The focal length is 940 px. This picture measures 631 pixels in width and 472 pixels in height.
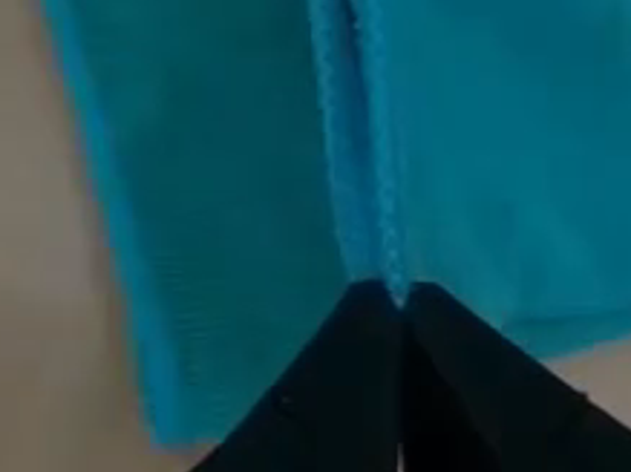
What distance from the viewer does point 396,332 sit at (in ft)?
0.30

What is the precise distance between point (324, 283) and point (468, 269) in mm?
27

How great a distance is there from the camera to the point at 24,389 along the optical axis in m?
0.14

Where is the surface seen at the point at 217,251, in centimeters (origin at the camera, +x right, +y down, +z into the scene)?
(-1.5, 0.2, 14.7)

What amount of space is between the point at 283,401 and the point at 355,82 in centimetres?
9.0

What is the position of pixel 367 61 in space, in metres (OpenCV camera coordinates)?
(0.009, -0.029, 0.156)

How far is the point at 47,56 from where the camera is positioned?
0.475 ft

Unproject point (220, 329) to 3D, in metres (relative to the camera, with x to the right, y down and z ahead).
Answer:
(-0.015, 0.014, 0.145)

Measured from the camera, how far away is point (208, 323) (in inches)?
5.71

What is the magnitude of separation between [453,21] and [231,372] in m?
0.07

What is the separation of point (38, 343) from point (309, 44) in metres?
0.07

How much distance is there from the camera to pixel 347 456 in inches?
2.63

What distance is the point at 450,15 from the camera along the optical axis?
0.17 m

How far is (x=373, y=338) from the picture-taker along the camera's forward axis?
0.09 meters

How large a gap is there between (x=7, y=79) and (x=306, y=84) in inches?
1.89

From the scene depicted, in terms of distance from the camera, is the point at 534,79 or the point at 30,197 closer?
the point at 30,197

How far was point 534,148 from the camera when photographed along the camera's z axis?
0.559 ft

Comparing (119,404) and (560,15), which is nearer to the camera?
(119,404)

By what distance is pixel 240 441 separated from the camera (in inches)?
2.71

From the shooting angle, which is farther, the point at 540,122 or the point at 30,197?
the point at 540,122

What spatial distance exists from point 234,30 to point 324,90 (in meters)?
0.02
